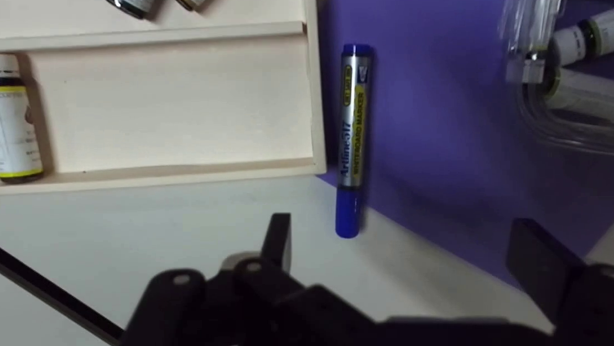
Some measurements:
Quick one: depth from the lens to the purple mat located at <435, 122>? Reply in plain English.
I'd say 275 millimeters.
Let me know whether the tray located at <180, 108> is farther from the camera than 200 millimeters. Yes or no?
Yes
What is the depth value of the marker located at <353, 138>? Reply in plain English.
Looks like 266 millimeters.
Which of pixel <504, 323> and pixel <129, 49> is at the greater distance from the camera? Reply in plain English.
It's pixel <129, 49>.
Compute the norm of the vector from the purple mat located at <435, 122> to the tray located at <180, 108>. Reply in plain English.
Around 171 millimeters.
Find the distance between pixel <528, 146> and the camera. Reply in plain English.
About 275 millimeters.
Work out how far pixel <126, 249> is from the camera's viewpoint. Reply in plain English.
The camera is 307 millimeters from pixel <126, 249>.
